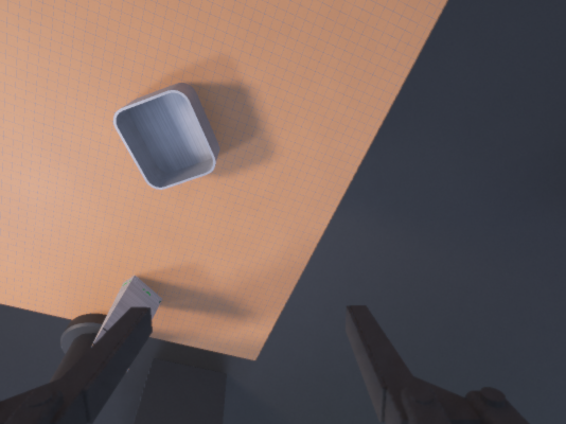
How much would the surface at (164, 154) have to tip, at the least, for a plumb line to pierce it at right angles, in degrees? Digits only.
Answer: 0
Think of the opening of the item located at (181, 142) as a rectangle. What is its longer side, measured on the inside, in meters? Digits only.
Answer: 0.077
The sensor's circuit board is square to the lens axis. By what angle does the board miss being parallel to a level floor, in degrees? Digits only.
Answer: 29
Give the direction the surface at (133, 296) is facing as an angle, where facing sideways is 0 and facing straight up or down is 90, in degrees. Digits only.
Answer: 11
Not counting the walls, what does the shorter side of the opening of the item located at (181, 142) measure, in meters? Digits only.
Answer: 0.067
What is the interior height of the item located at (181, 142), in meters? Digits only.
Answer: 0.039
